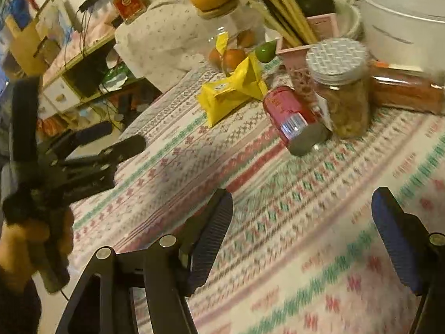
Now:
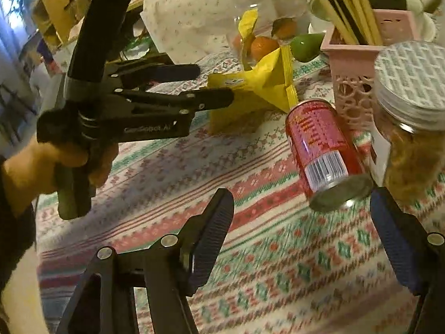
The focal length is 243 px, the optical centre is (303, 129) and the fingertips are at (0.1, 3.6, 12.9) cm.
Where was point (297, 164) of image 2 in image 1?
[276, 128]
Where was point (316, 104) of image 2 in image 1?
[280, 89]
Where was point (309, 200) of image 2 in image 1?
[289, 149]
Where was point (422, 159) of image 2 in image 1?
[350, 106]
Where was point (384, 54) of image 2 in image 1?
[310, 51]
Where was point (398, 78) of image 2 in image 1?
[318, 63]
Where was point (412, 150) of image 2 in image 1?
[339, 100]
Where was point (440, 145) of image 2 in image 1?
[356, 94]
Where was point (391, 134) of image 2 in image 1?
[325, 94]
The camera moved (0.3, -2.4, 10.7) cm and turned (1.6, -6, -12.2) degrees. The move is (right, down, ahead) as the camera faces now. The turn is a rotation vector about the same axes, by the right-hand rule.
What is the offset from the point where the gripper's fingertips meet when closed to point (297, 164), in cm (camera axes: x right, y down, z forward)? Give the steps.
Same point in image 1: (276, 128)
Lens distortion: small
With the camera's turn undone = (276, 128) rotated by (-1.6, 6, 12.2) degrees = (301, 132)
Disparity in y = 132 - 164 = -32 px
Pixels from centre = 132 - 129 = 3 px
Depth = (focal length * move down - pixels from centre * move ahead) / disparity = (243 * (-2.4) - 3 * 10.7) / (-32) = (-583.2 - 32.1) / (-32) = -615.3 / (-32) = 19.2 cm
Right of the camera = (x - centre x) * depth / focal length = (297 - 303) * 19.2 / 243 = -0.5 cm
Down from the camera = (y - centre y) * depth / focal length = (164 - 129) * 19.2 / 243 = 2.8 cm
From the fingertips = (right, down, depth) - fingertips = (-0.5, 2.8, 19.2) - (0.1, 3.6, 12.9) = (-0.6, -0.8, 6.3) cm
Between the fingers? no
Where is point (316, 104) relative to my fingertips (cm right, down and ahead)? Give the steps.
Same point in image 1: (280, 89)
Lens distortion: small
With the camera's turn undone = (280, 89) rotated by (-1.6, 6, 12.2) degrees = (314, 95)
Disparity in y = 95 - 104 = -9 px, too small to triangulate
Depth by eye: about 20.7 cm
Right of the camera = (x - centre x) * depth / focal length = (316 - 303) * 20.7 / 243 = 1.1 cm
Down from the camera = (y - centre y) * depth / focal length = (104 - 129) * 20.7 / 243 = -2.1 cm
From the fingertips = (right, down, depth) - fingertips = (1.1, -2.1, 20.7) - (0.1, 3.6, 12.9) = (1.0, -5.7, 7.8) cm
Between the fingers? no
